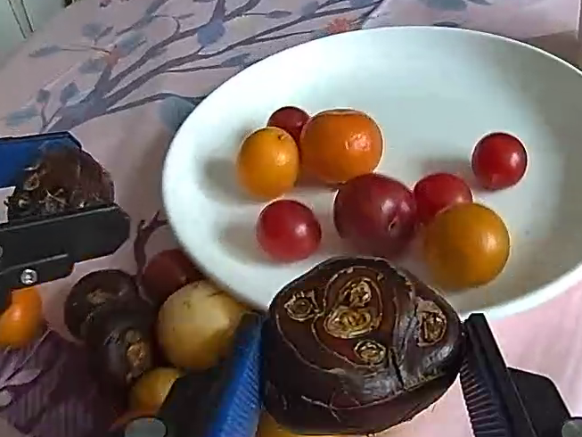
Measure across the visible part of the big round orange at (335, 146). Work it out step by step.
Physical size: about 4.2 cm
Edge pixels: (301, 146), (382, 146)
Size in the image = 382 - 301 = 81 px
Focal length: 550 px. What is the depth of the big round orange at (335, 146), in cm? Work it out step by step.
Depth = focal length * physical size / size in the image = 550 * 4.2 / 81 = 28.5 cm
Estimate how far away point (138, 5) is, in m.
0.59
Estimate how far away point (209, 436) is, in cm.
7.5
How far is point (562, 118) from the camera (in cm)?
31.8
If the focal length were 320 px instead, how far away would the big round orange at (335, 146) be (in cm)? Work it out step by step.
Depth = focal length * physical size / size in the image = 320 * 4.2 / 81 = 16.6 cm
